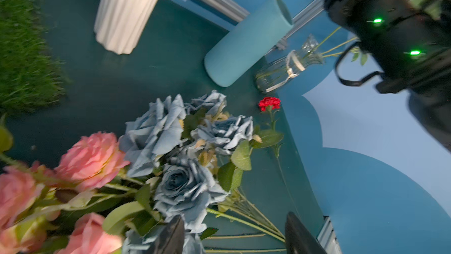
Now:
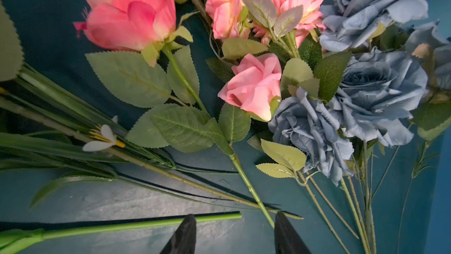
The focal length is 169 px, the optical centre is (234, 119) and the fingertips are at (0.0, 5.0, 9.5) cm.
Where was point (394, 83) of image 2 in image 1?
[194, 178]
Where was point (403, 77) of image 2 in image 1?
[196, 173]
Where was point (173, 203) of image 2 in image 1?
out of view
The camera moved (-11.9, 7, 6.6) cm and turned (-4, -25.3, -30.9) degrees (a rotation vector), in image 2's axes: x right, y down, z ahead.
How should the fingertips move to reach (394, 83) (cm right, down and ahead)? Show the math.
Same point in image 1: (194, 178)
Lens distortion: small
Without the rotation = (194, 178) rotated by (4, 25.3, 30.9) degrees = (246, 156)
Parallax in x = 246 - 394 = -148 px
Pixels from centre = 246 - 234 = 12 px
Depth = (focal length · move right - pixels from centre · move ahead) / parallax = (169 · (-11.9) - 12 · 6.6) / (-148) = (-2011.1 - 79.2) / (-148) = -2090.3 / (-148) = 14.1 cm
Right of the camera = (x - centre x) · depth / focal length = (394 - 234) · 14.1 / 169 = 13.3 cm
Down from the camera = (y - centre y) · depth / focal length = (83 - 119) · 14.1 / 169 = -3.0 cm
From the fingertips = (right, down, depth) - fingertips = (13.3, -3.0, 14.1) - (0.0, 5.0, 9.5) = (13.3, -8.0, 4.6) cm
Would the fingertips close on that exact spot? no
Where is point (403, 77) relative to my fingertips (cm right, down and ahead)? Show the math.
Same point in image 1: (196, 173)
Lens distortion: small
Without the rotation = (196, 173) rotated by (4, 25.3, 30.9) degrees = (250, 153)
Parallax in x = 250 - 403 = -153 px
Pixels from centre = 250 - 234 = 16 px
Depth = (focal length · move right - pixels from centre · move ahead) / parallax = (169 · (-11.9) - 16 · 6.6) / (-153) = (-2011.1 - 105.6) / (-153) = -2116.7 / (-153) = 13.8 cm
Right of the camera ≈ 13.9 cm
Down from the camera ≈ -3.3 cm
From the fingertips = (right, down, depth) - fingertips = (13.9, -3.3, 13.8) - (0.0, 5.0, 9.5) = (13.9, -8.3, 4.3) cm
Would the fingertips close on that exact spot? no
